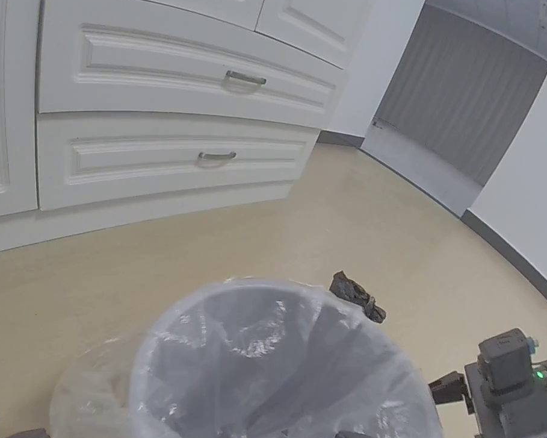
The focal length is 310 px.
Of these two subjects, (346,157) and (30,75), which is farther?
(346,157)

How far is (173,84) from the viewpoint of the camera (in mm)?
530

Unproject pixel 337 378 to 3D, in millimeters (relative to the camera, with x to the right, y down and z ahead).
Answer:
(65, 142, 267)

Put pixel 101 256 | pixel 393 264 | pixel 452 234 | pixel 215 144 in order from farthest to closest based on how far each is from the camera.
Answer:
pixel 452 234 > pixel 393 264 > pixel 215 144 > pixel 101 256

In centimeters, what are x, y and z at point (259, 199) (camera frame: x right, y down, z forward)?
(-4.2, -6.1, 99.5)

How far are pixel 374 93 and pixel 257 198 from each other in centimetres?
180.9

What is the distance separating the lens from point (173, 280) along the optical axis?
56.5 centimetres

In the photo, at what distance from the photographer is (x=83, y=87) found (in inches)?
16.22

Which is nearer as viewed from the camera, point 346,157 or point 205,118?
point 205,118

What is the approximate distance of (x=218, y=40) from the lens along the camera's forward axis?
54.5 centimetres

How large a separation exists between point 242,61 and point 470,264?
139.7 cm

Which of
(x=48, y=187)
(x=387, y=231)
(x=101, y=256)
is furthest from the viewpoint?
(x=387, y=231)

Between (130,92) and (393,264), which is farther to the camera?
(393,264)

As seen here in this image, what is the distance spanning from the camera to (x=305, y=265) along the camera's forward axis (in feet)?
2.625

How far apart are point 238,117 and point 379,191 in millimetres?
1215

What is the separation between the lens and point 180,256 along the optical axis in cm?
63.4

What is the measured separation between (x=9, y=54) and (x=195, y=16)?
30.1 cm

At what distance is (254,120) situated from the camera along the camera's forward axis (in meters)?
0.750

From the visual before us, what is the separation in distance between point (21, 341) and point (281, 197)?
89.0 cm

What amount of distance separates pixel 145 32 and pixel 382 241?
3.263 feet

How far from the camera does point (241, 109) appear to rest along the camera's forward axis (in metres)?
0.687

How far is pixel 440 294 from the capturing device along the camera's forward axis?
1.012 meters

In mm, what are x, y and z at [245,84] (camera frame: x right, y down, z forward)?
(-50, -285, 655)
